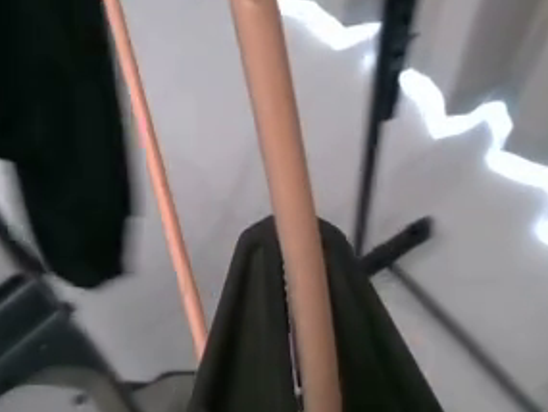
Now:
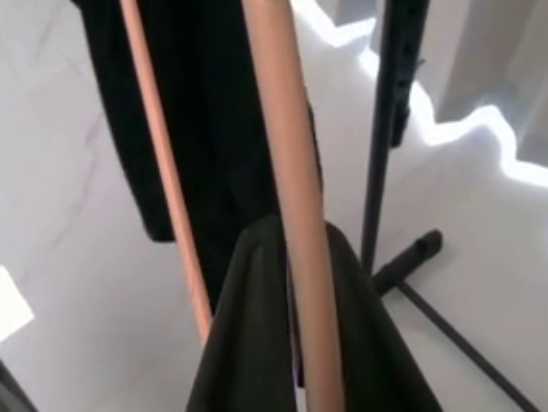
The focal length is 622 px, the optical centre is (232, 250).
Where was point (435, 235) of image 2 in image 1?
[426, 222]
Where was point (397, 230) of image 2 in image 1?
[389, 215]
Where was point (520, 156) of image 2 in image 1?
[505, 148]
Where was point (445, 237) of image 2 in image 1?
[435, 224]
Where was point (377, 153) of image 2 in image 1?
[372, 122]
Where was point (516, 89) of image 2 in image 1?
[508, 88]
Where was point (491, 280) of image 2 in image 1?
[476, 265]
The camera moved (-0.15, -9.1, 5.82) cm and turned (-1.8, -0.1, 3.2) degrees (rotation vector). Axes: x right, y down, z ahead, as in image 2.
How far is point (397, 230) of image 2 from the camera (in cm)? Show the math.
Same point in image 1: (389, 215)
Lens distortion: small
With the camera's turn undone = (389, 215) rotated by (1.8, 0.1, -3.2) degrees = (388, 187)
Shift in y = 187 - 230 = -43 px
Pixels from centre = 187 - 250 = -63 px
Depth = (focal length · move down - pixels from centre · move ahead) / shift = (622 · (-9.1) - (-63) · 5.82) / (-43) = (-5660.2 - (-366.66)) / (-43) = -5293.54 / (-43) = 123.1 cm
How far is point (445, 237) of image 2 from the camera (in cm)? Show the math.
Same point in image 1: (435, 224)
Lens distortion: small
With the camera's turn undone = (435, 224) rotated by (1.8, 0.1, -3.2) degrees = (434, 193)
Shift in y = 193 - 237 = -44 px
Pixels from centre = 193 - 250 = -57 px
Depth = (focal length · move down - pixels from centre · move ahead) / shift = (622 · (-9.1) - (-57) · 5.82) / (-44) = (-5660.2 - (-331.74)) / (-44) = -5328.46 / (-44) = 121.1 cm
